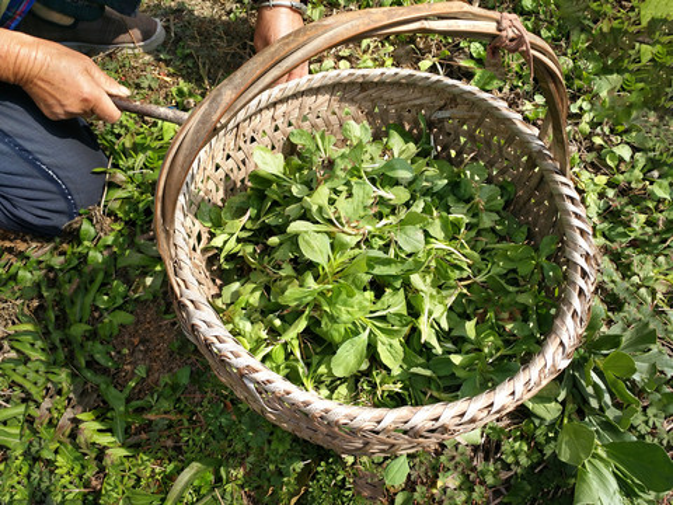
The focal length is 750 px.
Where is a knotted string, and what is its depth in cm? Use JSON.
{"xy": [511, 39], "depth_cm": 62.9}
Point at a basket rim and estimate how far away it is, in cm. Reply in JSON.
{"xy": [436, 410], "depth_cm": 63.2}
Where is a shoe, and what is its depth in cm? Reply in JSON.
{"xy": [100, 32], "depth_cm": 101.9}
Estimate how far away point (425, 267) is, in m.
0.758
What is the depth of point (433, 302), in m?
0.734
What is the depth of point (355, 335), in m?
0.716
